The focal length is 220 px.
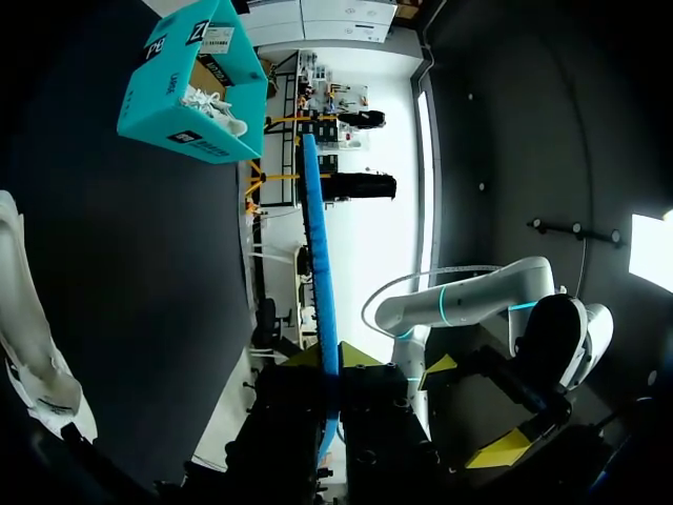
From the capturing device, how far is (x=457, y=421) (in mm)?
2604

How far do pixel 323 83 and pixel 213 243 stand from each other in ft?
10.75

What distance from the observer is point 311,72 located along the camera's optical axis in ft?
7.94

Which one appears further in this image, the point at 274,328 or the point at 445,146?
the point at 445,146

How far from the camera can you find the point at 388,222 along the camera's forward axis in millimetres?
3185

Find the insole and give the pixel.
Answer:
(321, 305)

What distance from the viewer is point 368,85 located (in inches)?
107.12

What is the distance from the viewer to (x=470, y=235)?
9.196ft

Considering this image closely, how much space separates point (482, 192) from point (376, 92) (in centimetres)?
221.9

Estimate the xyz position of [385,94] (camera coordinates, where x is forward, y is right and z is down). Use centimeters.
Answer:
(277.3, 81.7, -261.6)

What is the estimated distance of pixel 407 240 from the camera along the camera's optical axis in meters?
3.27

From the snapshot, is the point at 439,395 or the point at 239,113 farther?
the point at 439,395

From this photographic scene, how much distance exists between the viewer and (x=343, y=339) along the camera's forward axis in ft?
11.56

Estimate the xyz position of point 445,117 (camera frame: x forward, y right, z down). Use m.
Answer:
(2.479, 1.631, -2.065)

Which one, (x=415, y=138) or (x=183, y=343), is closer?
(x=183, y=343)

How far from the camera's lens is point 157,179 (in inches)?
12.50

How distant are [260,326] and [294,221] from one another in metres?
1.55

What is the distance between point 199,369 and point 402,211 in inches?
126.10
